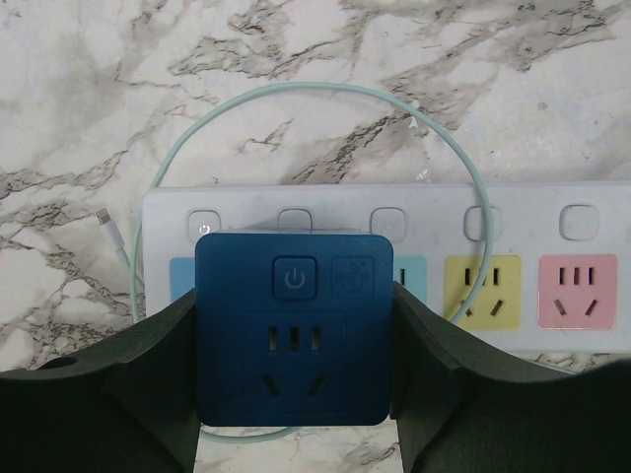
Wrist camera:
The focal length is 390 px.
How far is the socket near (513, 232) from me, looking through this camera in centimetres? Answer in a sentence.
The socket near (513, 232) appears at a camera distance of 17 cm.
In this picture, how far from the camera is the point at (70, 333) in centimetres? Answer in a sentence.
The depth of the point at (70, 333) is 23 cm.
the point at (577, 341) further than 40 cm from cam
no
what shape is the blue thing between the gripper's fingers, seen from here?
it looks roughly square with rounded corners.
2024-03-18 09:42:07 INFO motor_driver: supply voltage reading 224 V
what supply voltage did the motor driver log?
it logged a supply voltage of 224 V.
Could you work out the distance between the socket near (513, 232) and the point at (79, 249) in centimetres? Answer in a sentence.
The segment joining the socket near (513, 232) and the point at (79, 249) has a length of 23 cm.
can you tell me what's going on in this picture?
a gripper is holding a dark blue block with outlets and a power button over a white power strip and a pale green cable on a marbled surface.
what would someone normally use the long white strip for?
plugging in electrical devices
